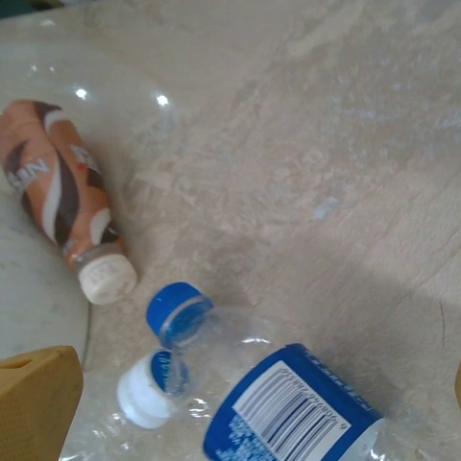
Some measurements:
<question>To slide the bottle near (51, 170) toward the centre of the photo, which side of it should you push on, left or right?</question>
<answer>left</answer>
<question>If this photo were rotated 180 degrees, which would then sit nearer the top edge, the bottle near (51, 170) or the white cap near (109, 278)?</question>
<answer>the white cap</answer>
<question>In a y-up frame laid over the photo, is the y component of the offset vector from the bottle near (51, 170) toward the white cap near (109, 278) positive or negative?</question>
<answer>negative</answer>
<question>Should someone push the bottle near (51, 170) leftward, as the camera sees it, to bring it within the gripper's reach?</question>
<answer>no</answer>
